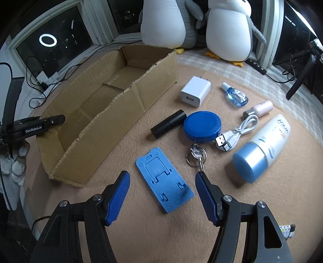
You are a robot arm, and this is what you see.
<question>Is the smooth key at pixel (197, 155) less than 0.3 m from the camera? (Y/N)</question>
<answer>Y</answer>
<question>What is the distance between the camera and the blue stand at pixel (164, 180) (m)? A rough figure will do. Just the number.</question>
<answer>0.14</answer>
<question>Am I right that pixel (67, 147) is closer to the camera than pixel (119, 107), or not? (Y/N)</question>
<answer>N</answer>
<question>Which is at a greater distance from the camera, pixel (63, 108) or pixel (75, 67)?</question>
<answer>pixel (75, 67)</answer>
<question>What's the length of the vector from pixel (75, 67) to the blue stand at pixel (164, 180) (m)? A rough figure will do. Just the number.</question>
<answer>0.62</answer>
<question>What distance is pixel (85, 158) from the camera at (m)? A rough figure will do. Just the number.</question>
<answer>0.13</answer>
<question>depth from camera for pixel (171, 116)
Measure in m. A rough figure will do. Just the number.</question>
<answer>0.17</answer>
